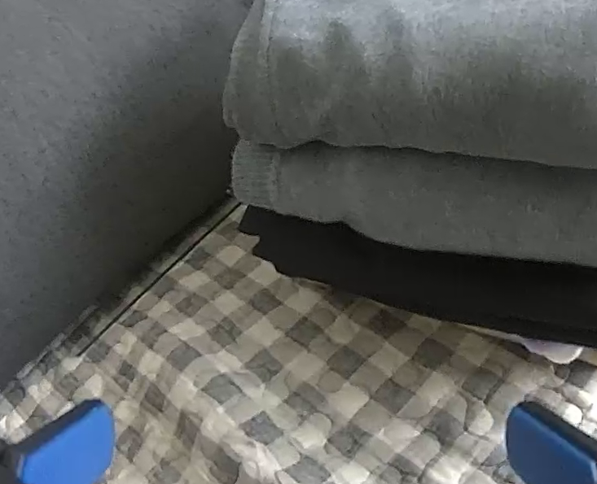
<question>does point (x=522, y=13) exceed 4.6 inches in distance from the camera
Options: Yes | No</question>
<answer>Yes</answer>
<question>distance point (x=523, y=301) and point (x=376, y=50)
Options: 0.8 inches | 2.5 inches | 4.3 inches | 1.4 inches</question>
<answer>4.3 inches</answer>
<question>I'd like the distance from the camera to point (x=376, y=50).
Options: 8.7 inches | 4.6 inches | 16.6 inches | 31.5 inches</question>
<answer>8.7 inches</answer>
